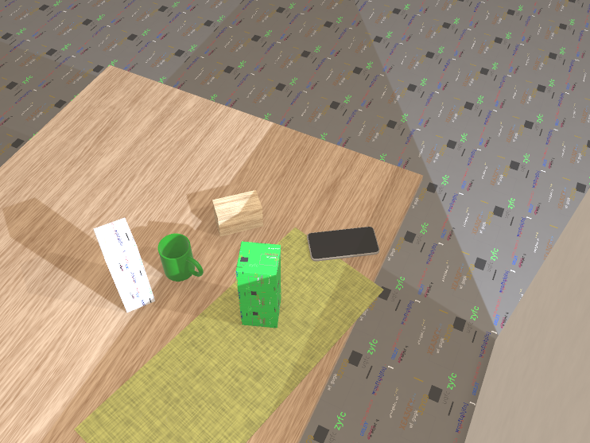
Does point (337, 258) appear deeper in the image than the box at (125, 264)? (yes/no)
Yes.

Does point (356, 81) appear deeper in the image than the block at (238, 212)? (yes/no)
Yes.

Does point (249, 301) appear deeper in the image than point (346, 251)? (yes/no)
No.

